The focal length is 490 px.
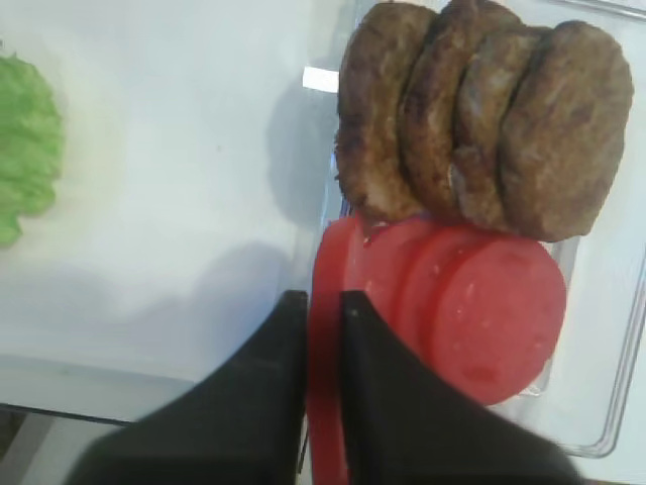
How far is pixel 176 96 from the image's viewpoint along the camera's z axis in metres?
0.232

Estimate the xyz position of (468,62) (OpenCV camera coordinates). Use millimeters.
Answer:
(53, -61, 183)

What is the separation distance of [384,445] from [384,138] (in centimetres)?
13.9

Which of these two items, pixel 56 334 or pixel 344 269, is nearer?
pixel 344 269

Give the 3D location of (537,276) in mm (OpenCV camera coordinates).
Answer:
(99, 23, 232)

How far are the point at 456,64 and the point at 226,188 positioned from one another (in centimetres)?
11.9

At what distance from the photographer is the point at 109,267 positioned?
0.238 meters

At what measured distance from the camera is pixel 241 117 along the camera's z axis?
0.771 feet

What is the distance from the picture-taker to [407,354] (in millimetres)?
87

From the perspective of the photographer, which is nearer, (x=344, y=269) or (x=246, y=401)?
(x=246, y=401)

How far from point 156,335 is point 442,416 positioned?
0.206 meters

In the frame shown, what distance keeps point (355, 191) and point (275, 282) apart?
3.28 inches

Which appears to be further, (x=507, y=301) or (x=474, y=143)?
(x=507, y=301)

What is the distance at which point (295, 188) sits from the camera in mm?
240

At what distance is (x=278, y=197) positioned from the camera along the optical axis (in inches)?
9.44

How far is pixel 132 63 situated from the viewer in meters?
0.229

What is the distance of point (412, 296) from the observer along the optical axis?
0.207 m

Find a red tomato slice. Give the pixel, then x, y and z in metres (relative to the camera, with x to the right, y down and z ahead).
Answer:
(326, 384), at (0.000, 0.035, 0.110)
